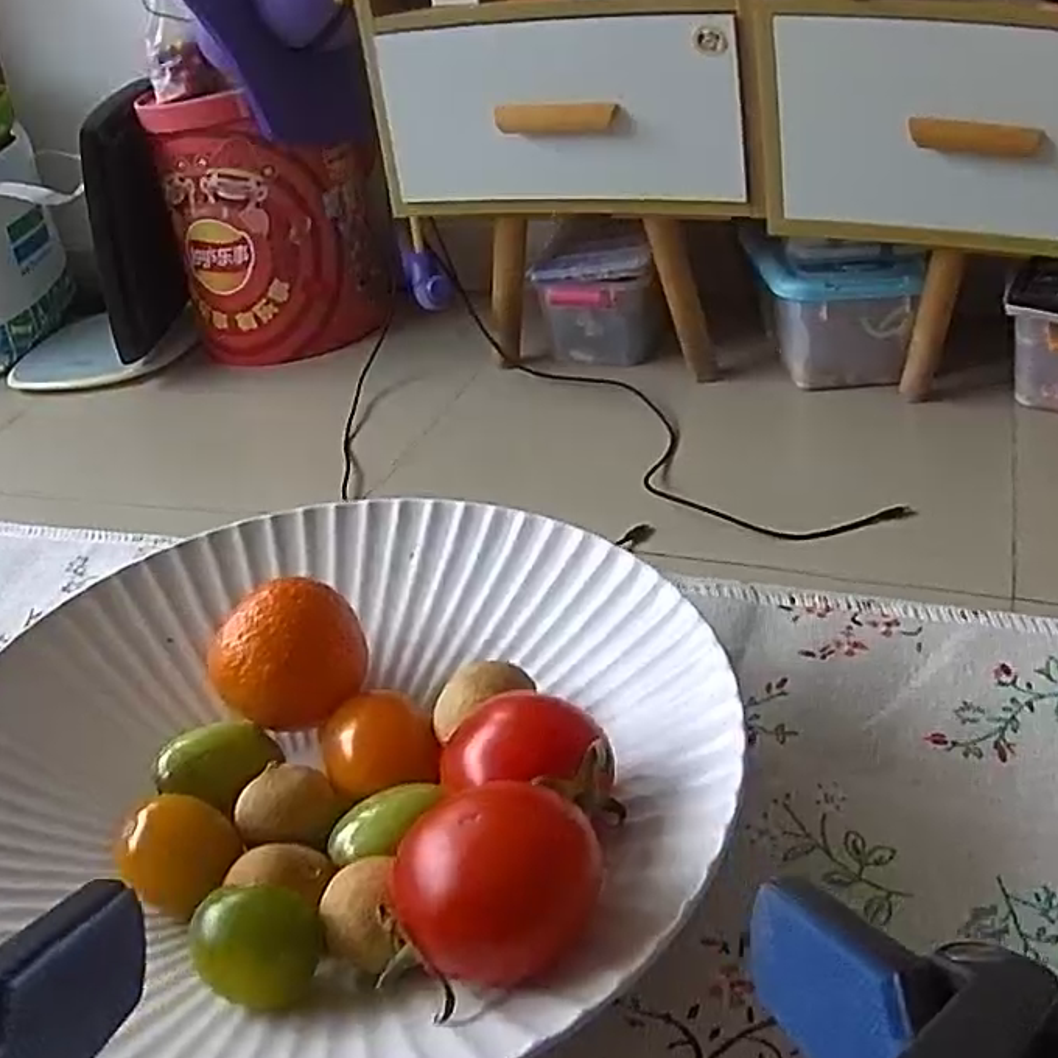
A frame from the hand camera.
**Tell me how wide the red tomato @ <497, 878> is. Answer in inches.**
1.5 in

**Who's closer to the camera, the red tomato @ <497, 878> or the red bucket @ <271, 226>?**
The red tomato

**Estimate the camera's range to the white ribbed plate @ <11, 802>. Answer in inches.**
11.2 in

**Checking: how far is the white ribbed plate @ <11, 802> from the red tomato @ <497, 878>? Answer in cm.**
14.6 cm

